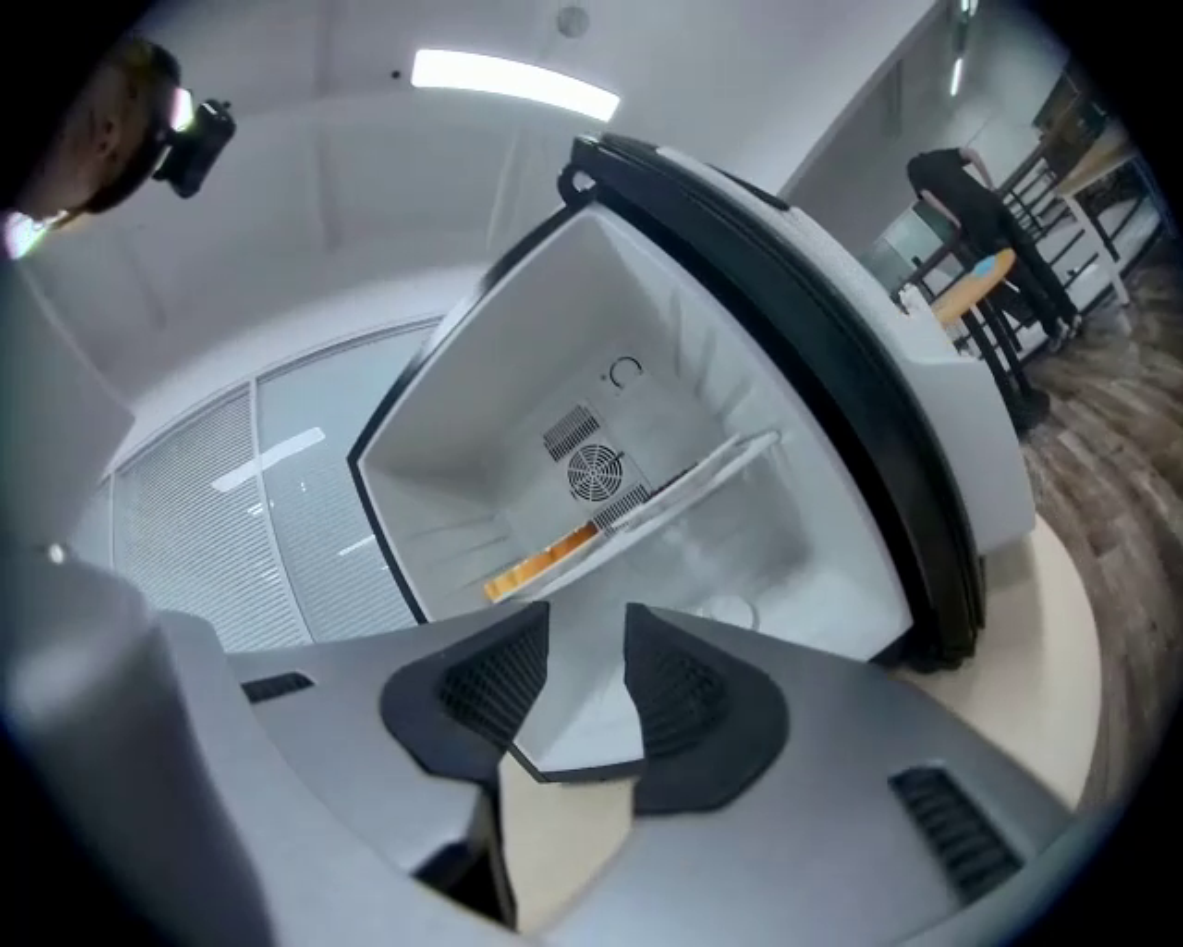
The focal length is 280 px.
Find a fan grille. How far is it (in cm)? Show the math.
Pixel: (594, 468)
Opposite edges: (595, 444), (595, 502)
Size in pixels = 502 - 444 = 58 px
True size: about 8.3 cm
Depth = focal length * true size / size in pixels = 280 * 8.3 / 58 = 40.1 cm
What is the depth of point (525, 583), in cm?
24.7
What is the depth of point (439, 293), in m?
1.469
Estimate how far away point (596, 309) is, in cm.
30.0
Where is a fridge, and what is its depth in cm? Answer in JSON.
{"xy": [675, 402], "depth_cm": 37.0}
